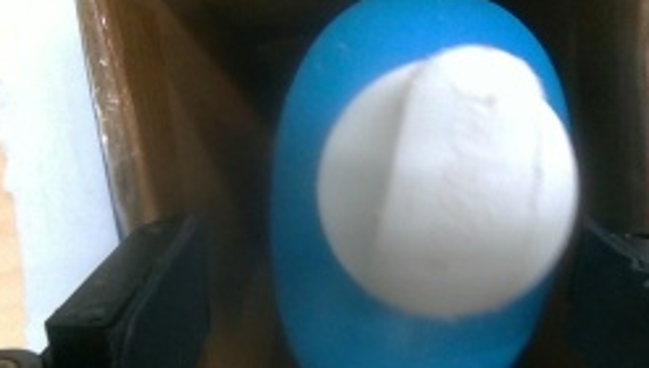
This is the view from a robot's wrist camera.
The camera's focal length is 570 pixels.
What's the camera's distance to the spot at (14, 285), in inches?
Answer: 12.0 in
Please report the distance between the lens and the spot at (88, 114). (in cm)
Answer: 28.0 cm
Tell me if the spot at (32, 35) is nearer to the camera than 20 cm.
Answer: Nope
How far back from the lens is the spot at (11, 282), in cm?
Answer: 30.6 cm
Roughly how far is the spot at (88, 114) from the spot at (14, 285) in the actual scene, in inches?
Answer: 4.2 in
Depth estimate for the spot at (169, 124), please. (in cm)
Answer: 12.5 cm
